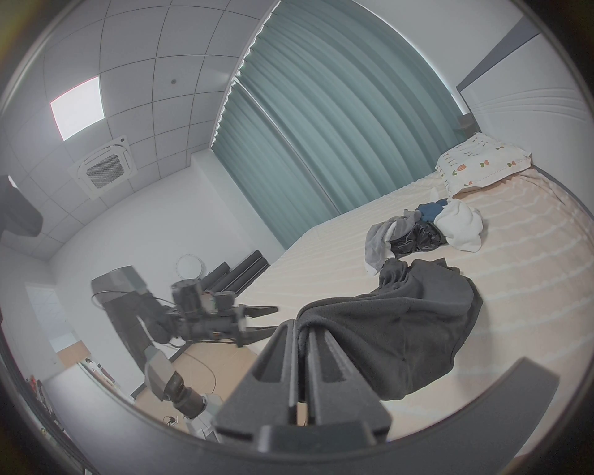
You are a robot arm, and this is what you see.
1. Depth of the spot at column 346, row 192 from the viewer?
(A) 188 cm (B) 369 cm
(A)
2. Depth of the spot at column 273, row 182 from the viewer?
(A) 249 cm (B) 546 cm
(A)
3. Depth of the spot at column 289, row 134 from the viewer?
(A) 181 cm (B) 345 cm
(A)
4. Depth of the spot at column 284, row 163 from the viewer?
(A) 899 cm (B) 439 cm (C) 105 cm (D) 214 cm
(D)
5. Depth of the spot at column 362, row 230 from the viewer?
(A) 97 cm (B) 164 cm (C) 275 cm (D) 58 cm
(A)
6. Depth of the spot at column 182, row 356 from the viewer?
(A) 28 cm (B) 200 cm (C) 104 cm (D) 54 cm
(B)
